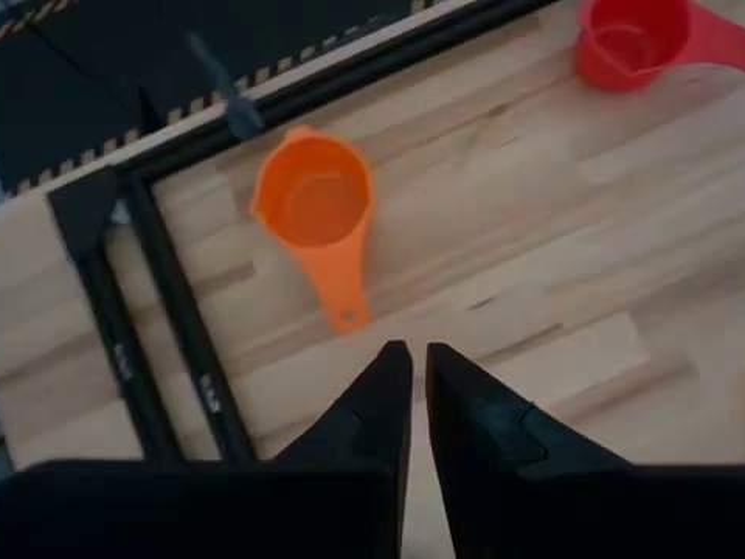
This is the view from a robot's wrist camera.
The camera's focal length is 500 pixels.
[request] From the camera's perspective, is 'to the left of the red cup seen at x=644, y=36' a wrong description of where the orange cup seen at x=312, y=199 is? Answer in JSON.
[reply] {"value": "no"}
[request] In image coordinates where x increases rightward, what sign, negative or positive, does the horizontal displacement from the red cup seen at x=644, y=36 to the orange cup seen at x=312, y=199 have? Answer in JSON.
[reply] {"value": "negative"}
